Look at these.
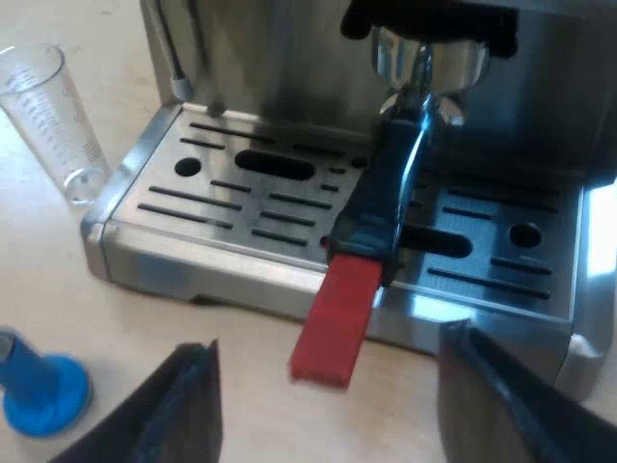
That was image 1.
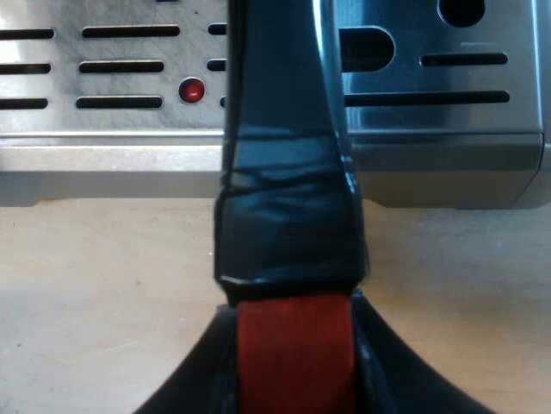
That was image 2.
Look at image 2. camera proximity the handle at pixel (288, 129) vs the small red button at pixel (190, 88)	the handle
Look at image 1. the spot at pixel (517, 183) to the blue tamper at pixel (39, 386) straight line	0.309 metres
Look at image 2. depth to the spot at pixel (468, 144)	0.208 metres
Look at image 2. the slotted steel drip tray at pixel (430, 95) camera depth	0.212 metres
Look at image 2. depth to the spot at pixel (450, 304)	0.255 metres
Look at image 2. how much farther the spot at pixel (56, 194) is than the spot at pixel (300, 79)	0.145 metres
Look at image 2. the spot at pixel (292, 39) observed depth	0.099 metres
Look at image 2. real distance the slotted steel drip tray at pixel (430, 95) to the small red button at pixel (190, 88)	0.098 metres
